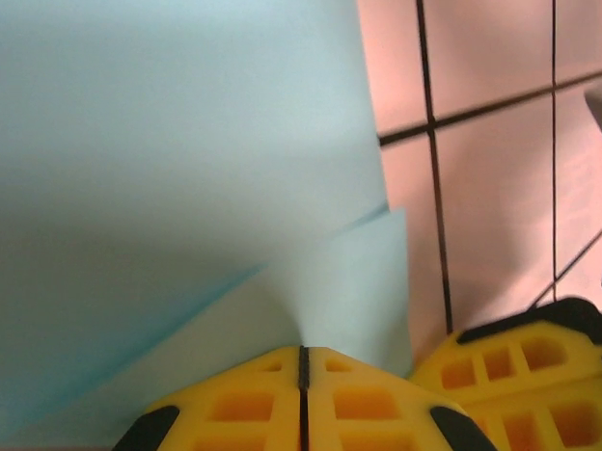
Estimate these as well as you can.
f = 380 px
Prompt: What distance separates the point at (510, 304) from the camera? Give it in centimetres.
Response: 17.3 cm

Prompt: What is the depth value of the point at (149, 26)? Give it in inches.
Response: 2.6 in

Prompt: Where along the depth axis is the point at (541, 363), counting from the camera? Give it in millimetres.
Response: 112 mm

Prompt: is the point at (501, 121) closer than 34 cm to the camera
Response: yes

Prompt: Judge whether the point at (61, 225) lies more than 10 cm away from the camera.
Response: no

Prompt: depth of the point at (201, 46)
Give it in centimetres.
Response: 7.2 cm

